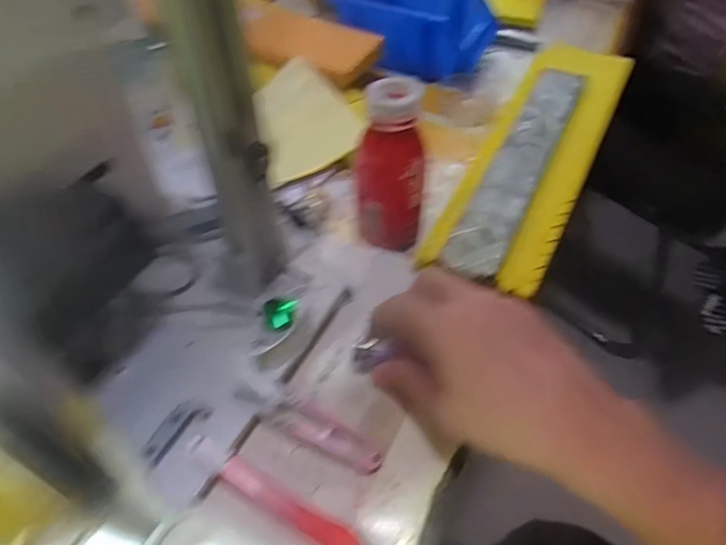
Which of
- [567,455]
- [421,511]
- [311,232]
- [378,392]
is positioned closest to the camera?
[567,455]

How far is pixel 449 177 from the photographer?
565 mm

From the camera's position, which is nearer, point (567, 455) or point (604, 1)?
point (567, 455)

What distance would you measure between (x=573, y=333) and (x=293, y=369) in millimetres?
1096

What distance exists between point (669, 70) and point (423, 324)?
2.591ft

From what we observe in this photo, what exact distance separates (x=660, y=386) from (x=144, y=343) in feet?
4.113

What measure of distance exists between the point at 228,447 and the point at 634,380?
121.1 cm

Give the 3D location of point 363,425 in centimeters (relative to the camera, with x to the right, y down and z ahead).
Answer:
(0.0, 10.2, 36.2)

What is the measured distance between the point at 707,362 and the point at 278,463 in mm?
1245

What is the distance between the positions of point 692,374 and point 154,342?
1280mm

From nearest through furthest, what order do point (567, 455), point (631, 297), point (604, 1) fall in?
point (567, 455) → point (604, 1) → point (631, 297)

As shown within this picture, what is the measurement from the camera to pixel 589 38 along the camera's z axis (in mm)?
714

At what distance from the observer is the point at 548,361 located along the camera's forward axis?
294mm

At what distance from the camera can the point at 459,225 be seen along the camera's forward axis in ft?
1.291

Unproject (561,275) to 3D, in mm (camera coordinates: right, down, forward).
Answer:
(475, 6, 1309)

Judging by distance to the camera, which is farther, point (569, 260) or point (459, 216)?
point (569, 260)

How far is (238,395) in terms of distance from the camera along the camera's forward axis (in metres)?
0.358

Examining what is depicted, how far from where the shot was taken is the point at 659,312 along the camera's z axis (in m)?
1.233

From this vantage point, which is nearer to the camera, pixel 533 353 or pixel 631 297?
pixel 533 353

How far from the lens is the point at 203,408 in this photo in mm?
348

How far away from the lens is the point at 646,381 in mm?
1281

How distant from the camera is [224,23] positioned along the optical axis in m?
0.281

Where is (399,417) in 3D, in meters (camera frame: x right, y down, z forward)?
(0.025, 0.098, 0.368)
